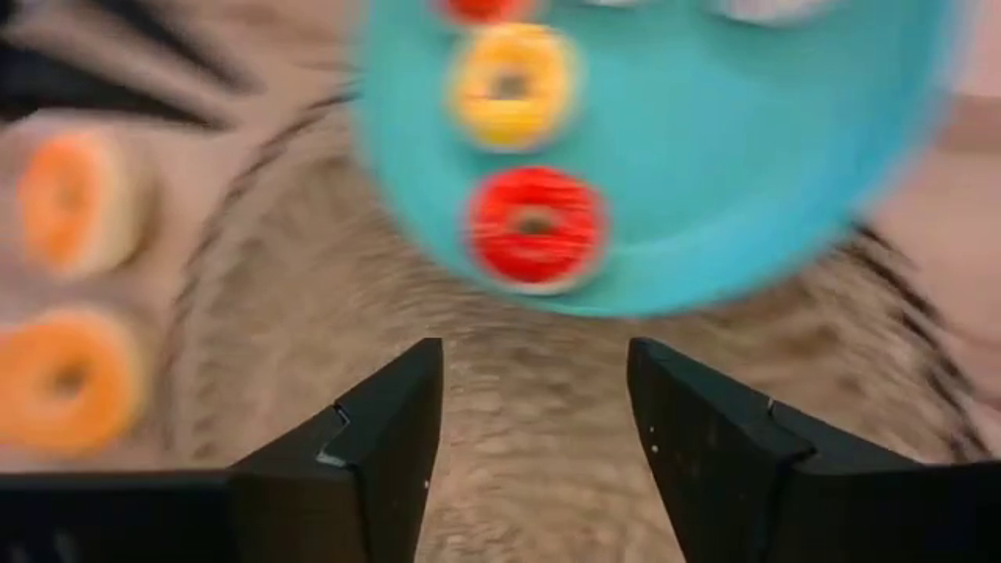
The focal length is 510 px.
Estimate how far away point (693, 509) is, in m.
0.081
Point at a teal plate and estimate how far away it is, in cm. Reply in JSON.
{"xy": [742, 133], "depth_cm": 17.6}
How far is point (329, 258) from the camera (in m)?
0.246
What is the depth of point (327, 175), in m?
0.245
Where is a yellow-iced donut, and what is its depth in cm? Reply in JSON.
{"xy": [74, 354], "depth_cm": 27.3}
